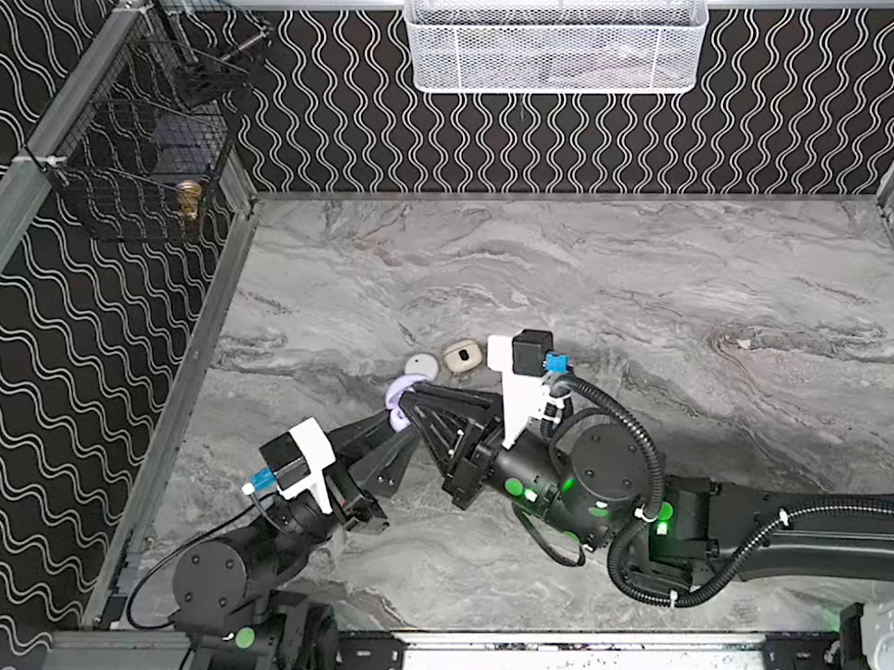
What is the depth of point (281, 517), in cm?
58.6
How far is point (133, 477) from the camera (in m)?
0.943
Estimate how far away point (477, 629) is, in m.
0.794
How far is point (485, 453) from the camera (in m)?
0.523
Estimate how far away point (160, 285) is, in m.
1.014
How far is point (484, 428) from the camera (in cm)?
54.4
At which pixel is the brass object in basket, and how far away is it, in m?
(188, 190), 0.837 m
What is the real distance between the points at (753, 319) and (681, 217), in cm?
23.7
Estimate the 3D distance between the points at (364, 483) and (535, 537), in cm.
15.1
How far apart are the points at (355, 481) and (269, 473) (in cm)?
8.3
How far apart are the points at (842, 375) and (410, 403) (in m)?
0.705
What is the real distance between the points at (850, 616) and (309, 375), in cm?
75.1
